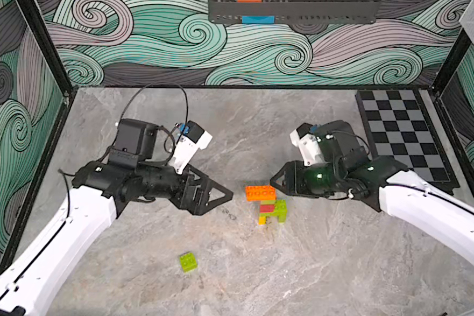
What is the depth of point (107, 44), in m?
1.157
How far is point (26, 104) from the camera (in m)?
1.063
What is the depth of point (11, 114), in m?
0.979
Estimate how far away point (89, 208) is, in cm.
51.9
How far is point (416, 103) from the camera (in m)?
1.138
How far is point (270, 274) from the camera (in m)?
0.864
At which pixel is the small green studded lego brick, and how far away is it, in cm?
(188, 262), 87.1 cm
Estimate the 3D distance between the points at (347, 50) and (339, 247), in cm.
58.4
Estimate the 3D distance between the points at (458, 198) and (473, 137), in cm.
22.4
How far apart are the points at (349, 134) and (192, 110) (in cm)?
61.0
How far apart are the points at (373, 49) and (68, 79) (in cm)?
95.3
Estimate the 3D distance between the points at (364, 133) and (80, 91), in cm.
87.4
